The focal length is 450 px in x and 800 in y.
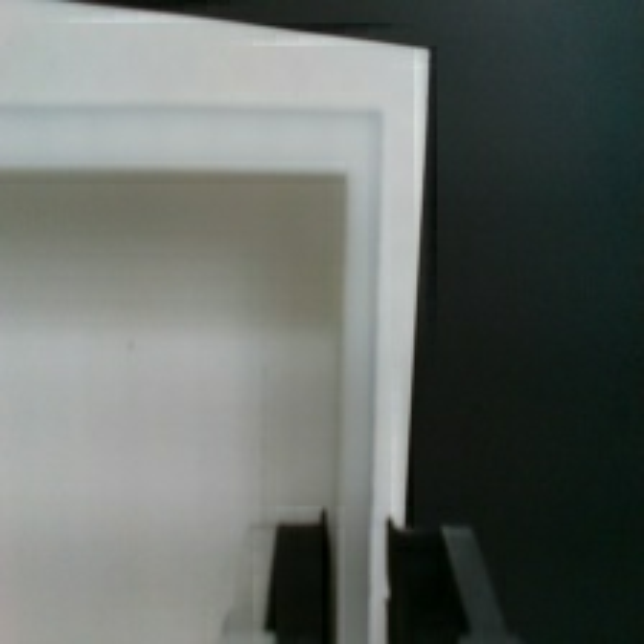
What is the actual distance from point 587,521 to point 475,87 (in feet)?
0.354

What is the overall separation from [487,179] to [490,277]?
0.021m

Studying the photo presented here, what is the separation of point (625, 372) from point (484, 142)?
0.076 meters

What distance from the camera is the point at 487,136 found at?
171 mm

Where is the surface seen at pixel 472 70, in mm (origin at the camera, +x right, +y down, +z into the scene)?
(54, -51, 169)

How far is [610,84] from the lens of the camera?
0.170 metres

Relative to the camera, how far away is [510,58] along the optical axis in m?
0.169

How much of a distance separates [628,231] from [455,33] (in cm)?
7.9

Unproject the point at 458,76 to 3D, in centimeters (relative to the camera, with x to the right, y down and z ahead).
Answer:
(4.9, -5.0, 16.9)

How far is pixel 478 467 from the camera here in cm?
18.1

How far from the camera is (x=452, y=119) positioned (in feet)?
0.559

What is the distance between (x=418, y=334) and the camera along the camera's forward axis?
0.579 feet

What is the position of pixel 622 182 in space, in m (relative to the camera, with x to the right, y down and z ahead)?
(0.112, -0.029, 0.173)

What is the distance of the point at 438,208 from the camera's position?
17.3cm

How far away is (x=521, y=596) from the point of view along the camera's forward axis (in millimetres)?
186

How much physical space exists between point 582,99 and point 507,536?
3.90 inches

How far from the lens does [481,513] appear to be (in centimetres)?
18.3

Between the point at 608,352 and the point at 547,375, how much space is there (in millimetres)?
24
